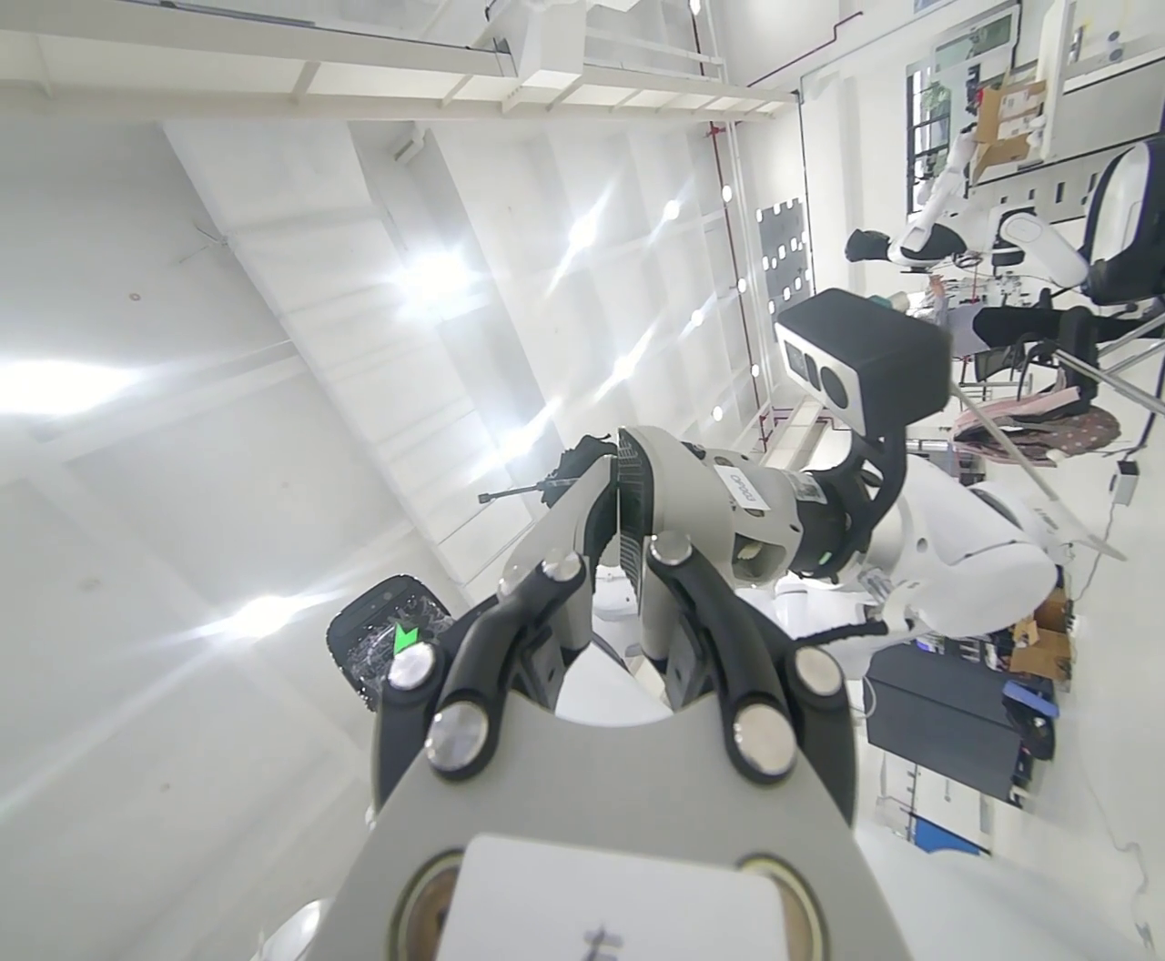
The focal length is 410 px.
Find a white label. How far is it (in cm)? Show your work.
Pixel: (523, 899)
Edges: (453, 898), (778, 898)
Size in pixels = 778 - 453 = 325 px
Real size ≈ 3.8 cm
Depth = focal length * real size / size in pixels = 410 * 3.8 / 325 = 4.8 cm
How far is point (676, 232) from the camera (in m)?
5.400
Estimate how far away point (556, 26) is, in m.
2.436
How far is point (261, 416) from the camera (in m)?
2.448
